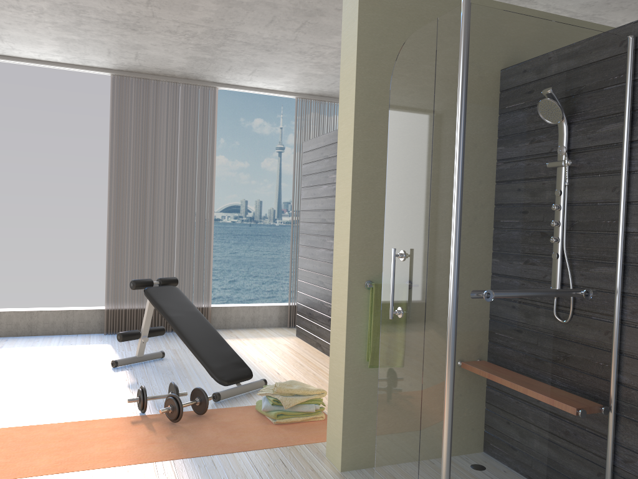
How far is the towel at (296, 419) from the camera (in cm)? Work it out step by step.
Edge pixels: (269, 420), (325, 416)
Real size ≈ 37.0 cm
Apparent size = √((325 − 269)² + (420 − 416)²) = 56 px
Focal length ≈ 550 px
Distance = focal length × real size ÷ apparent size = 550 × 37.0 ÷ 56 = 363.4 cm
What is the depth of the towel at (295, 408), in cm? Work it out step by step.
Edge pixels: (261, 402), (315, 411)
Real size ≈ 35.9 cm
Apparent size = √((315 − 261)² + (411 − 402)²) = 55 px
Distance = focal length × real size ÷ apparent size = 550 × 35.9 ÷ 55 = 359.0 cm
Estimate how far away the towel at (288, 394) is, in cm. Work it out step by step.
Edge pixels: (257, 394), (326, 391)
Real size ≈ 45.5 cm
Apparent size = √((326 − 257)² + (394 − 391)²) = 69 px
Distance = focal length × real size ÷ apparent size = 550 × 45.5 ÷ 69 = 362.7 cm
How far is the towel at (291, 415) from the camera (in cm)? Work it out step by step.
Edge pixels: (255, 405), (322, 411)
Real size ≈ 44.3 cm
Apparent size = √((322 − 255)² + (411 − 405)²) = 67 px
Distance = focal length × real size ÷ apparent size = 550 × 44.3 ÷ 67 = 363.7 cm
